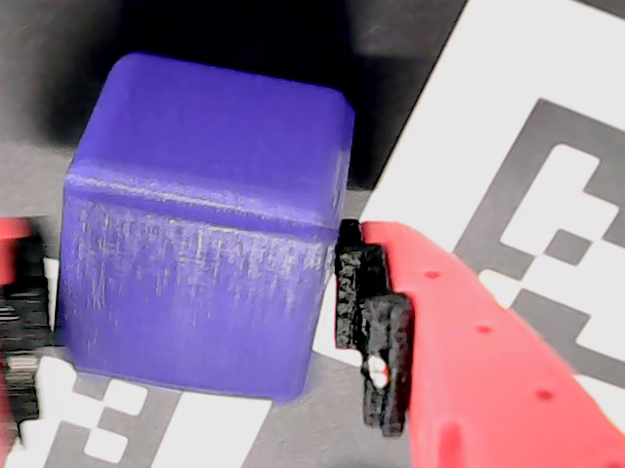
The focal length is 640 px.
So how far away from us is the spot at <562, 235> in this picture? Reply in plain English. Somewhere near 6.8 centimeters.
What's the distance from my viewpoint to the spot at <583, 233>? Reply in plain English. About 6.8 centimeters from the camera.
Estimate the camera's range to the spot at <571, 148>. Reply in plain English. That's 6.4 centimeters.
From this vantage point, how far off is the spot at <342, 390>? Reply in plain English. It's about 8.0 centimeters away.
Estimate the real-world distance between the spot at <571, 148> and the spot at <583, 233>. Reply in plain English. They're about 1.0 centimeters apart.
How far away from the viewer does the spot at <244, 448> sit? Reply in plain English. Close to 8.5 centimeters.
How much distance separates the camera from the spot at <207, 436>? Reply in plain English. I'd estimate 8.5 centimeters.
How much is the distance from the spot at <601, 290> to the spot at <562, 235>? Reply in plain English. Somewhere around 0.9 centimeters.
